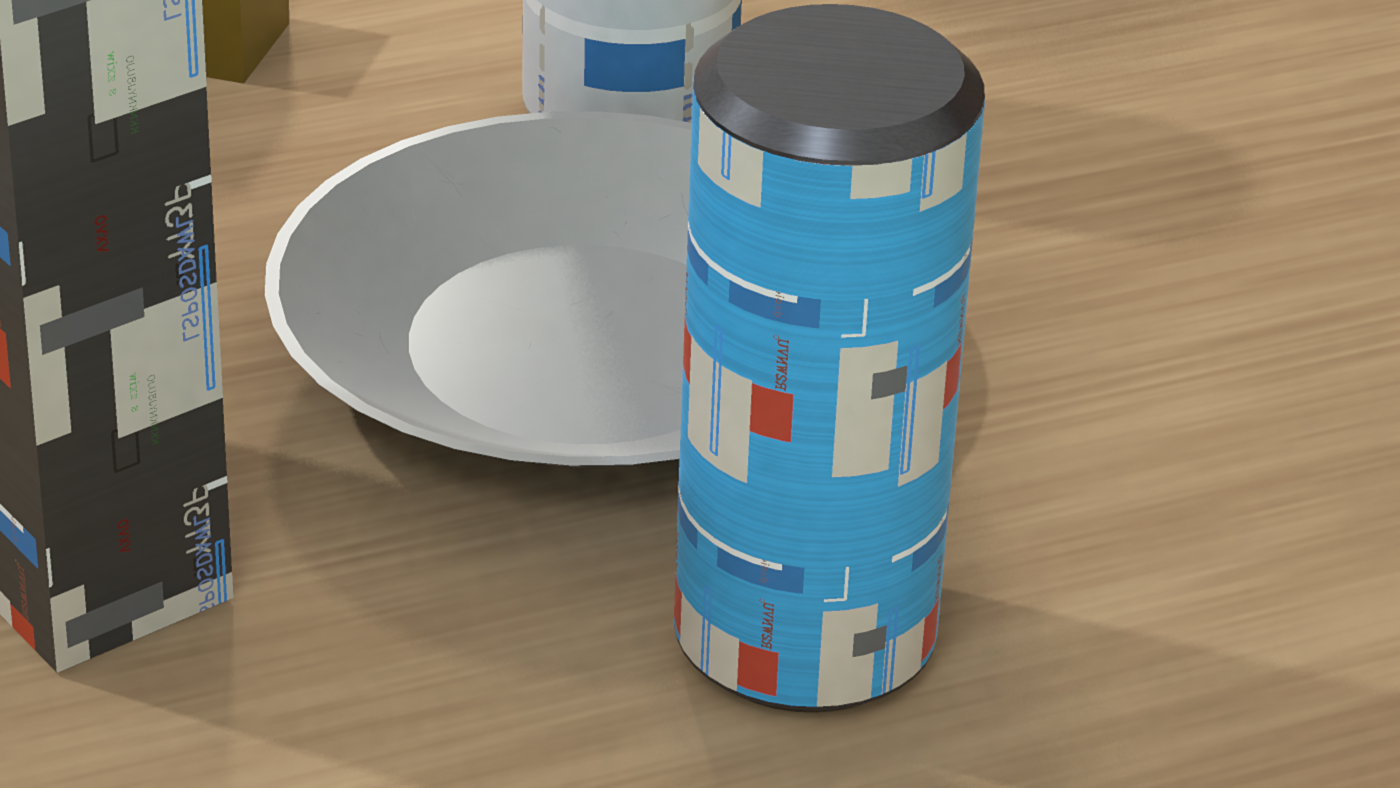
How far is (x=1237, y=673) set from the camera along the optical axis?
73.7cm

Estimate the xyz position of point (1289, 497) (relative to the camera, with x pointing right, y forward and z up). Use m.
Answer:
(0.126, 0.786, -0.022)

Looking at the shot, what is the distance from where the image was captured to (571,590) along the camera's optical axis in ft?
2.47

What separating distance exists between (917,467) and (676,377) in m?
0.13

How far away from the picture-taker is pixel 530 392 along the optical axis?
0.80 metres

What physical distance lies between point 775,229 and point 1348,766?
6.43 inches

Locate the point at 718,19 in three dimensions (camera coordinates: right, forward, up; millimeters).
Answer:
(4, 875, 89)

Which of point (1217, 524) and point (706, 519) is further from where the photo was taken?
point (1217, 524)

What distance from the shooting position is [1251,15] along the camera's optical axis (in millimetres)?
958

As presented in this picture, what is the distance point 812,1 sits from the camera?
95.7 cm

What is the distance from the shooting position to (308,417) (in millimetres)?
799

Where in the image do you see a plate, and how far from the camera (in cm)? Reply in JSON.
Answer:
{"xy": [501, 286], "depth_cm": 83.6}

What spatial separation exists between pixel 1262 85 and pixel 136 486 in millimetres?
345

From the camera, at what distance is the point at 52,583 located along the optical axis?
28.02 inches

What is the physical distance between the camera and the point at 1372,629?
750mm

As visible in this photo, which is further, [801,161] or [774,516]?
[774,516]

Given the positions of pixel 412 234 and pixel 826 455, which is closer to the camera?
pixel 826 455

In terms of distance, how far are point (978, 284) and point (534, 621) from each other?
16.1cm
